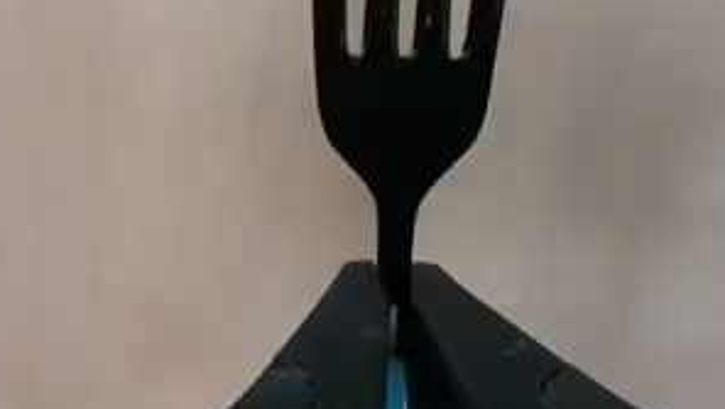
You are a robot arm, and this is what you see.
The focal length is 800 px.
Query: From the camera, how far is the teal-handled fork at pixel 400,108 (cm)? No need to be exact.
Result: 10 cm
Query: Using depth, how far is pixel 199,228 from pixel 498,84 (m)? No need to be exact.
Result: 0.05 m
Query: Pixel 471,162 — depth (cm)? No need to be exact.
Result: 13 cm
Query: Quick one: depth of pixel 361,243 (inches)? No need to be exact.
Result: 5 in
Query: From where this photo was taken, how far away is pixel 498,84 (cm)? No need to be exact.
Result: 12 cm
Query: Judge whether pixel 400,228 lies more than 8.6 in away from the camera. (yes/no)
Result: no
